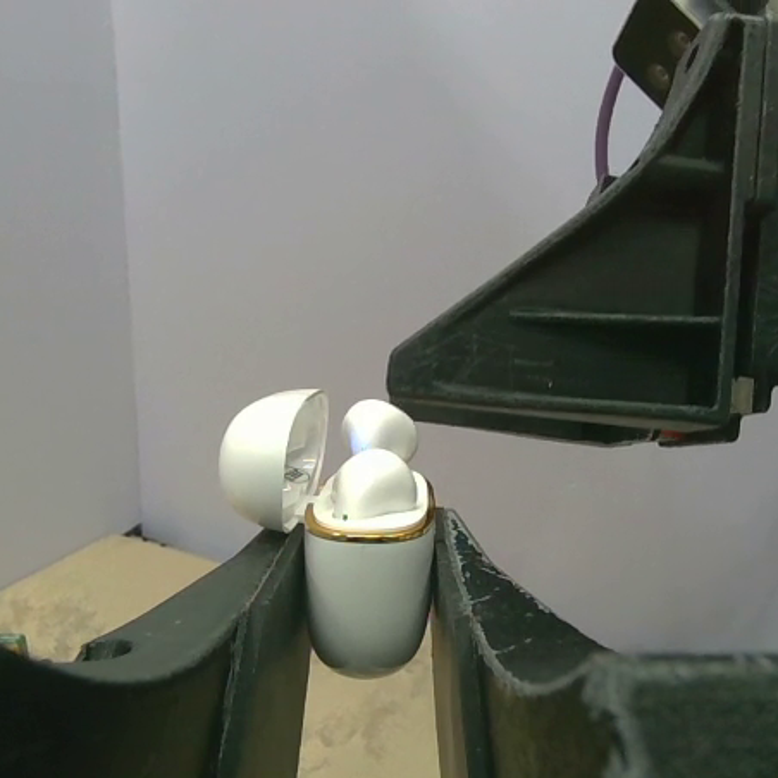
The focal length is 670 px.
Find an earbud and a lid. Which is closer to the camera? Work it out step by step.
Earbud: pixel (374, 422), depth ≈ 14.8 cm
Lid: pixel (271, 451), depth ≈ 10.8 cm
Comparison: 10.8 < 14.8
Closer to the camera: lid
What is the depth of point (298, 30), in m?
0.672
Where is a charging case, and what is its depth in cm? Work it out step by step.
Location: (367, 520)
Opposite edges: (281, 392), (421, 638)
Size in pixels = √((421 - 281)² + (638 - 392)²) = 283 px
Actual size ≈ 4.9 cm
Distance = focal length × actual size / size in pixels = 670 × 4.9 / 283 = 11.6 cm
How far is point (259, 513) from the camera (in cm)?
11.0
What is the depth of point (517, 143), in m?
0.623
